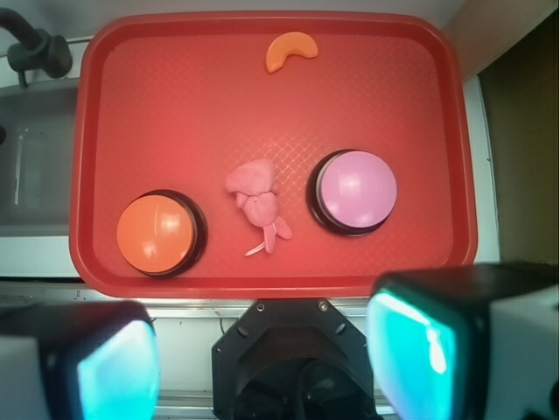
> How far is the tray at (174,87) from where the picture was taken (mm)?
306 millimetres.
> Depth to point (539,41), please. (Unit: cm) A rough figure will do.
23 centimetres.
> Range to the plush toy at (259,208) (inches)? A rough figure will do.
10 inches.
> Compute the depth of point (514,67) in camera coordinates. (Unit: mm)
272 millimetres.
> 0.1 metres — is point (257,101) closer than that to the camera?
No.
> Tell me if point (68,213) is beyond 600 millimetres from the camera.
No.
